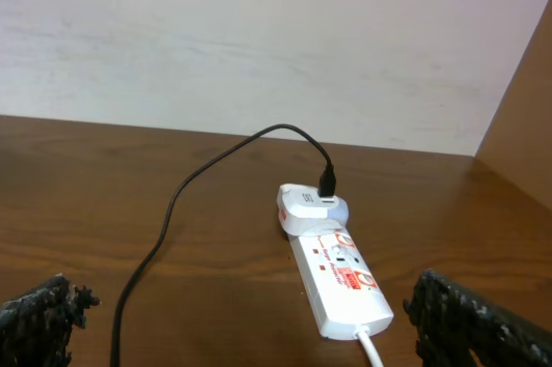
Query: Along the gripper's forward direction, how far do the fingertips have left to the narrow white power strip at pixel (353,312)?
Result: 13.7 centimeters
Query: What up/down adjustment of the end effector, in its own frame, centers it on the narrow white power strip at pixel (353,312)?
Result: down 13.9 centimeters
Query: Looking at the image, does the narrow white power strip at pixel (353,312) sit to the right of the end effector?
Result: yep
